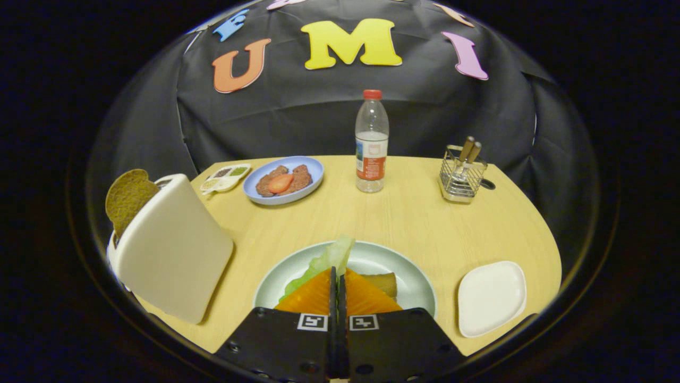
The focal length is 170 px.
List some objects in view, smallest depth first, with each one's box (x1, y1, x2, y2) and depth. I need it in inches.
1. light green plate: [253, 241, 437, 318]; 6.4 in
2. plastic water bottle: [355, 90, 389, 193]; 11.2 in
3. metal wire basket: [438, 145, 488, 204]; 12.2 in
4. brown meat patty: [256, 165, 288, 197]; 15.3 in
5. brown meat patty: [277, 164, 312, 196]; 16.3 in
6. blue plate: [243, 156, 324, 205]; 17.7 in

